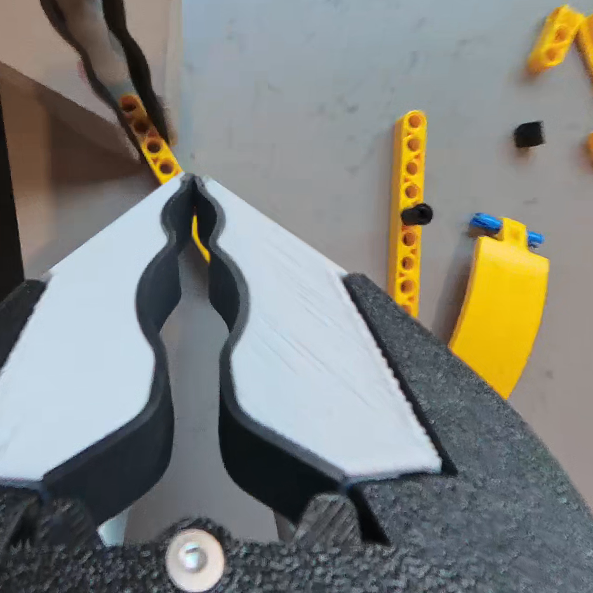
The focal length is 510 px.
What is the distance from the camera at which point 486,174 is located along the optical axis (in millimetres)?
196

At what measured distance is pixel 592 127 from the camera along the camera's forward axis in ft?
0.669

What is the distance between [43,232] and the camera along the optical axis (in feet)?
0.515

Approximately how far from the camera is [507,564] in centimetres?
6.5

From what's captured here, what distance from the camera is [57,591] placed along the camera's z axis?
0.163ft

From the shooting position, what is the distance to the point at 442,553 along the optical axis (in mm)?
64

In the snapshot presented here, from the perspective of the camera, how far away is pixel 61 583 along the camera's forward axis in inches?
1.97

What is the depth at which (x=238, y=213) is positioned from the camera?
115 mm
